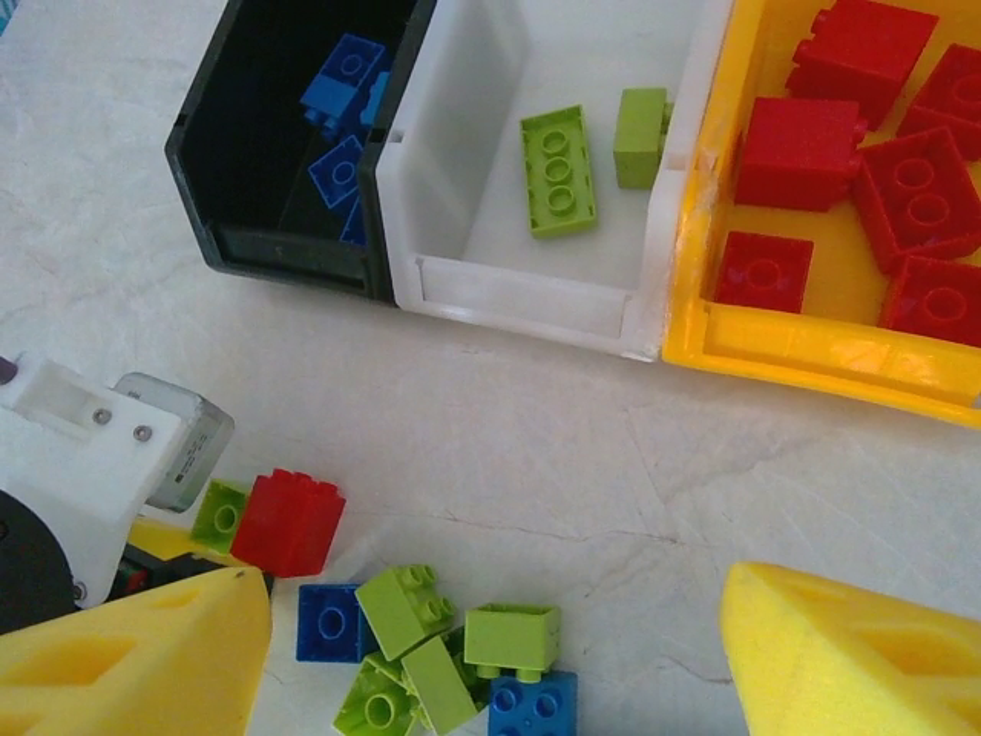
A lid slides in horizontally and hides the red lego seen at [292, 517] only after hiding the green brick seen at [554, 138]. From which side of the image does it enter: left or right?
Right
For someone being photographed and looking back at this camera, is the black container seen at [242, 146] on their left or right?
Right
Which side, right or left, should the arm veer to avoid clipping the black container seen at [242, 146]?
Right
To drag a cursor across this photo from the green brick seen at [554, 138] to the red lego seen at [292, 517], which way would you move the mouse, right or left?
Left
